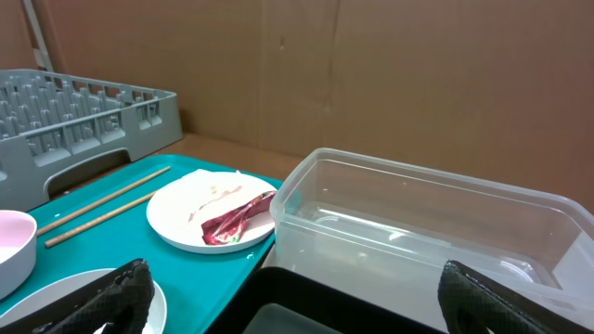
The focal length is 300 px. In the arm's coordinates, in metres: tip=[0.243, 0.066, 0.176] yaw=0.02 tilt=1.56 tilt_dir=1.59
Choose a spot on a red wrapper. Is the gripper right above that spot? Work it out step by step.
Red wrapper: at (224, 227)
Going straight down, the gripper lands: below the image
Gap right in the image ~ -0.075 m
Gap up in the image ~ 0.233 m
Image right, in the arm's axes = (cos(yaw), sin(yaw)) = (cos(0.02), sin(0.02)) = (1.000, 0.020)
Image up, in the arm's axes = (-sin(yaw), cos(yaw)) = (-0.020, 1.000)
Move = gap right * image right + gap up * image up = -0.075 * (1.000, 0.020) + 0.233 * (-0.020, 1.000) = (-0.080, 0.232) m
New position = tip + move = (0.243, 0.066) + (-0.080, 0.232) = (0.163, 0.298) m
Distance to move = sqrt((-0.080)**2 + 0.232**2) = 0.245 m
Lined up (within 0.02 m)? 0.245 >= 0.02, so no
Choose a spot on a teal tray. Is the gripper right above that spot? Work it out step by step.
Teal tray: at (199, 278)
Going straight down, the gripper lands: below the image
Gap right in the image ~ -0.089 m
Gap up in the image ~ 0.169 m
Image right, in the arm's axes = (cos(yaw), sin(yaw)) = (cos(0.02), sin(0.02)) = (1.000, 0.020)
Image up, in the arm's axes = (-sin(yaw), cos(yaw)) = (-0.020, 1.000)
Move = gap right * image right + gap up * image up = -0.089 * (1.000, 0.020) + 0.169 * (-0.020, 1.000) = (-0.092, 0.167) m
New position = tip + move = (0.243, 0.066) + (-0.092, 0.167) = (0.151, 0.233) m
Distance to move = sqrt((-0.092)**2 + 0.167**2) = 0.191 m
Lined up (within 0.02 m)? 0.191 >= 0.02, so no
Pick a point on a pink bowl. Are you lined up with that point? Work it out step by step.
Pink bowl: at (17, 223)
Going straight down, the gripper lands: below the image
Gap right in the image ~ -0.280 m
Gap up in the image ~ 0.183 m
Image right, in the arm's axes = (cos(yaw), sin(yaw)) = (cos(0.02), sin(0.02)) = (1.000, 0.020)
Image up, in the arm's axes = (-sin(yaw), cos(yaw)) = (-0.020, 1.000)
Move = gap right * image right + gap up * image up = -0.280 * (1.000, 0.020) + 0.183 * (-0.020, 1.000) = (-0.284, 0.177) m
New position = tip + move = (0.243, 0.066) + (-0.284, 0.177) = (-0.041, 0.243) m
Distance to move = sqrt((-0.284)**2 + 0.177**2) = 0.335 m
Lined up (within 0.02 m)? 0.335 >= 0.02, so no
